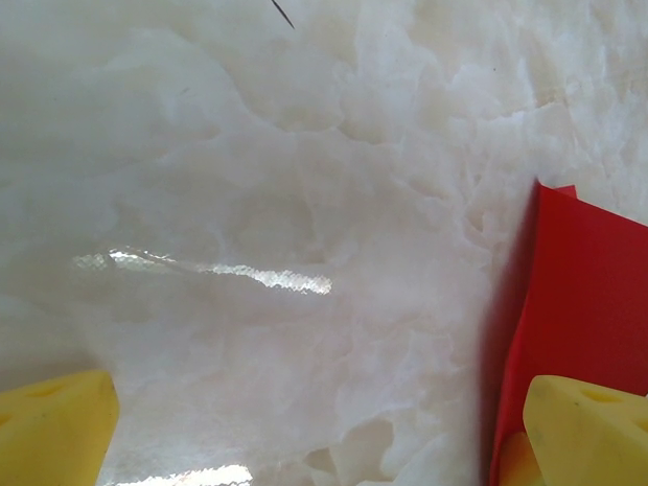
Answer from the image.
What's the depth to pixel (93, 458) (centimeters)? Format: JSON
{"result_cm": 8.6}

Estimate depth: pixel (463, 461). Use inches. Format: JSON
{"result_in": 7.4}

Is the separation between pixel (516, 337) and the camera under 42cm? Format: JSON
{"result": true}

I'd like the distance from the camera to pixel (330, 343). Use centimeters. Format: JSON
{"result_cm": 14.2}

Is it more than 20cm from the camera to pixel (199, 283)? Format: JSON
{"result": false}

